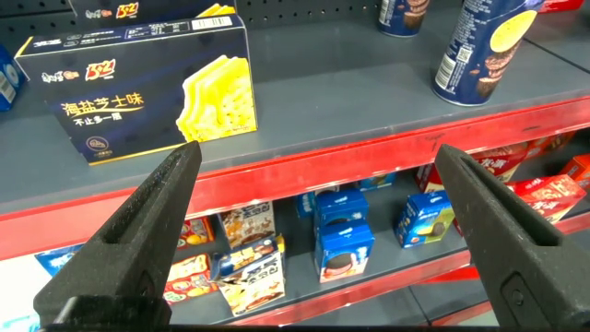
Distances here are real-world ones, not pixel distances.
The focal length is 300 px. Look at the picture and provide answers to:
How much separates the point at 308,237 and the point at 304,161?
0.41 meters

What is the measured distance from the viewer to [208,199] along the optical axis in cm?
27.3

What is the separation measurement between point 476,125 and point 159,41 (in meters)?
0.33

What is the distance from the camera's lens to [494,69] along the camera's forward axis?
309mm

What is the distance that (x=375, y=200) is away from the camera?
73.1cm

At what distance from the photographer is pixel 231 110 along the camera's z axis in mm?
277

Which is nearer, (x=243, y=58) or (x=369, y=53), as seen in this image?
(x=243, y=58)

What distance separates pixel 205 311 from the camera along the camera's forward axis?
0.56m

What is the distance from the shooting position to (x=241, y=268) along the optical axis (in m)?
0.47

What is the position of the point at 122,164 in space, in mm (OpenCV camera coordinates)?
(-156, -6, 269)

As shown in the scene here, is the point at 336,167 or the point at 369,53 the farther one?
the point at 369,53

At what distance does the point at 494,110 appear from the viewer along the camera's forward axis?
34.1cm

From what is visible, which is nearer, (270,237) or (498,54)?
(498,54)

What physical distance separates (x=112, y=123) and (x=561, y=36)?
647 millimetres

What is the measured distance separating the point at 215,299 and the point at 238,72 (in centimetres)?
46.7

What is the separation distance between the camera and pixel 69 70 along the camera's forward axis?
0.21m

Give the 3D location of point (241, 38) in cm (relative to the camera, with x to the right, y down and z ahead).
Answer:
(-4.3, -10.6, 23.8)

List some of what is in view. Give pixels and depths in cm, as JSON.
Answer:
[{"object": "dark cracker box", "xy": [138, 88], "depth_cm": 23.7}]
